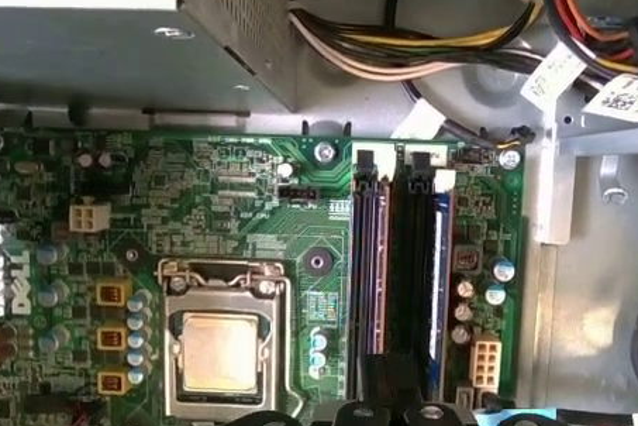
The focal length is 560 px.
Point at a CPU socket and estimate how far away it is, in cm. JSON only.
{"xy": [227, 319], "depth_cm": 22.1}
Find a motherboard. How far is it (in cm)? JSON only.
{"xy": [111, 295], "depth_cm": 22.0}
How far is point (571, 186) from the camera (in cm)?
22.5
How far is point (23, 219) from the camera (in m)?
0.224
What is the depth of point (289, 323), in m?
0.223
